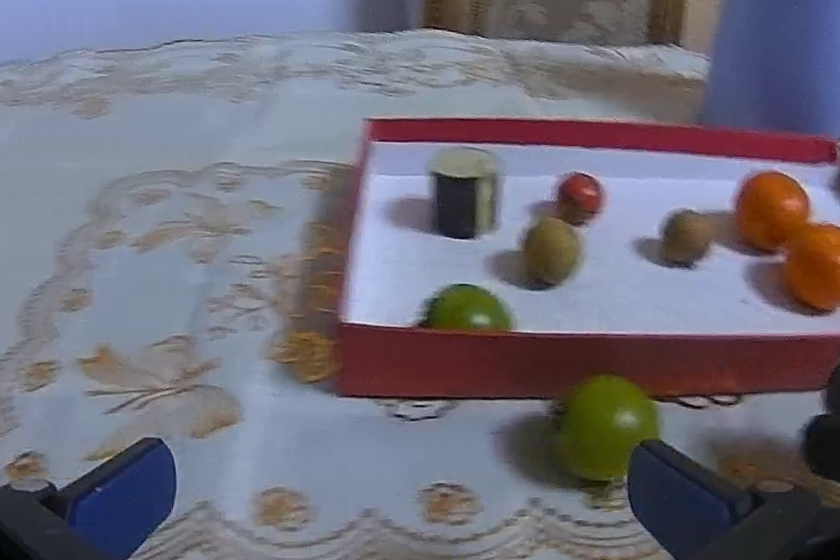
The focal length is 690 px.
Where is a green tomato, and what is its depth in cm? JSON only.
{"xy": [609, 416], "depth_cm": 20.5}
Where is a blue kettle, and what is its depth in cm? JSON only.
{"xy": [815, 11], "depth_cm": 37.2}
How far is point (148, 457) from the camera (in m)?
0.120
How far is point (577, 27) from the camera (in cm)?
93.3
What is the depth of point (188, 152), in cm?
43.3
